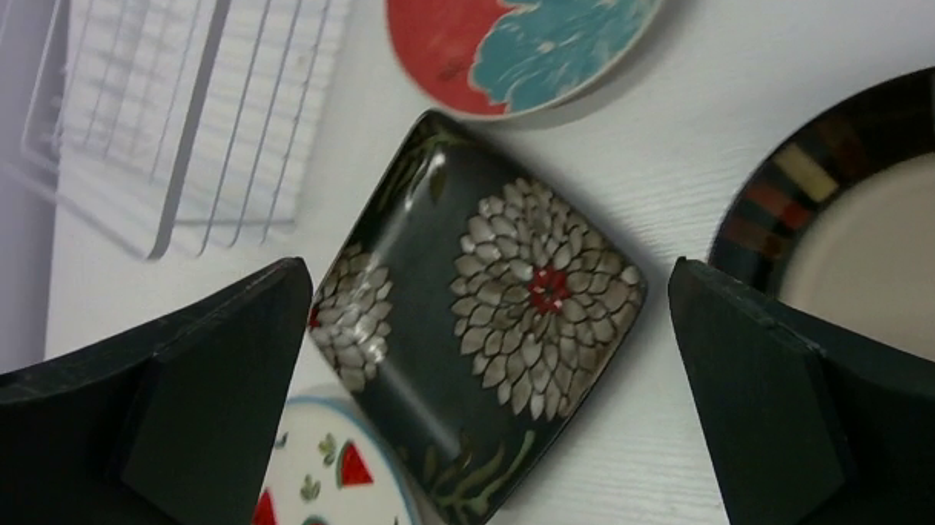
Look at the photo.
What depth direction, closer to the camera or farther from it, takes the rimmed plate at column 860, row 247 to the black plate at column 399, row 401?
farther

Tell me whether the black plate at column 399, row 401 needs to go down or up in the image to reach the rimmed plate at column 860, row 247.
up

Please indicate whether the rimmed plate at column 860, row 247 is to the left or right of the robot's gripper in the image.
right

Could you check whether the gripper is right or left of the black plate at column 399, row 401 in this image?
right

